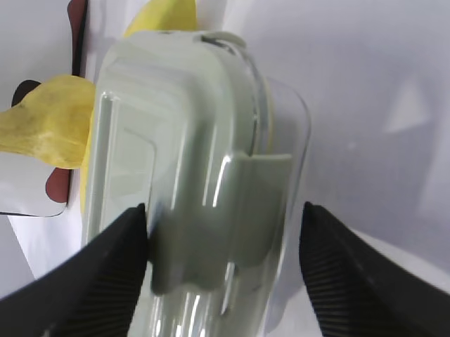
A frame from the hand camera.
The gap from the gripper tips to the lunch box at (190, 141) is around 43 mm.
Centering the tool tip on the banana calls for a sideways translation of 29 mm left.
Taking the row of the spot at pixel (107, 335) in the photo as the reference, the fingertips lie above it.
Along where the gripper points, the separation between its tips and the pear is 136 mm.
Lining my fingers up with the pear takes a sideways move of 120 mm left.
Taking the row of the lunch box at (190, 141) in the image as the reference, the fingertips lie below it.
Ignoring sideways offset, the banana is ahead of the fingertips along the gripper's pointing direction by 93 mm.
